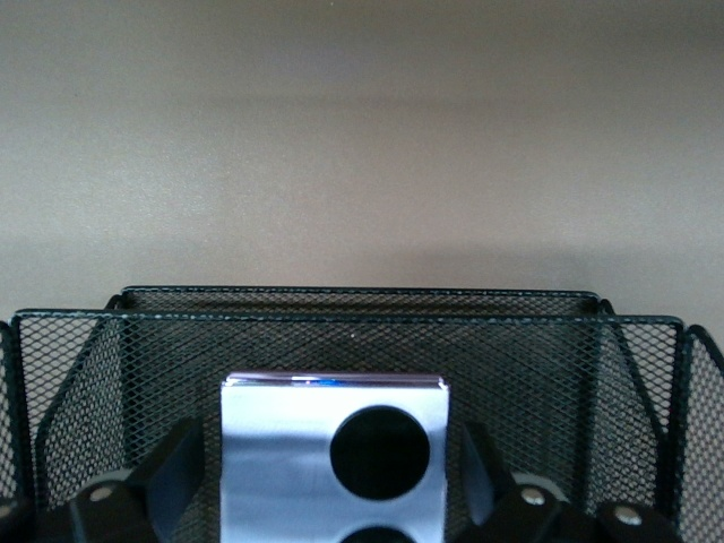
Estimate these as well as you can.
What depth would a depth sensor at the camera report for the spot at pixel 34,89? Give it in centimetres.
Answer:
Roughly 21.5 centimeters.
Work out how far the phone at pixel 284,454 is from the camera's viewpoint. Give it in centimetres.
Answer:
Roughly 13.9 centimeters.
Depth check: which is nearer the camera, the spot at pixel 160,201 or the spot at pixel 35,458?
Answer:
The spot at pixel 35,458.
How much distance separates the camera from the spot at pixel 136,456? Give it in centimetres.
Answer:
Roughly 22.4 centimeters.
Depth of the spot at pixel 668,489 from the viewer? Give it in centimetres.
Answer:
Roughly 16.7 centimeters.
